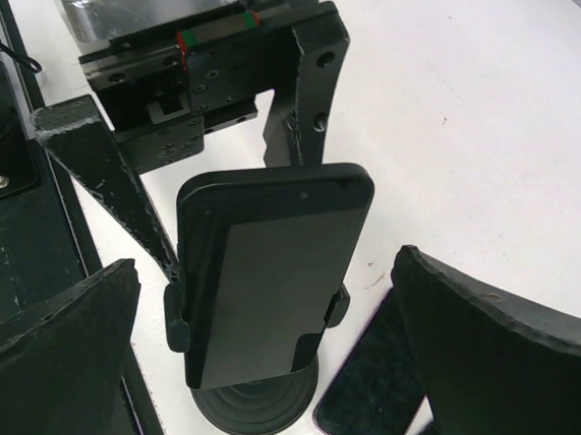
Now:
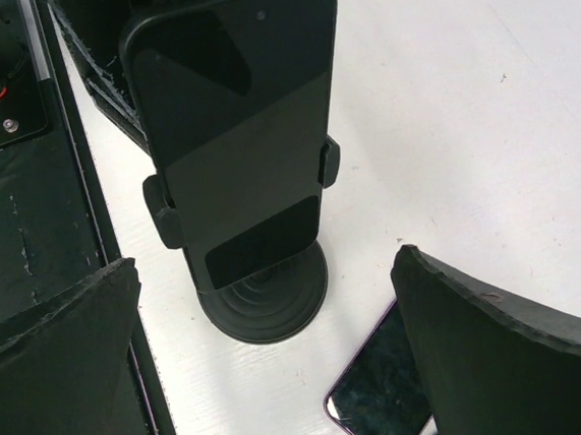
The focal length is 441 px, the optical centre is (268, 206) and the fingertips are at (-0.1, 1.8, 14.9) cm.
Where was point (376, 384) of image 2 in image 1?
[360, 394]
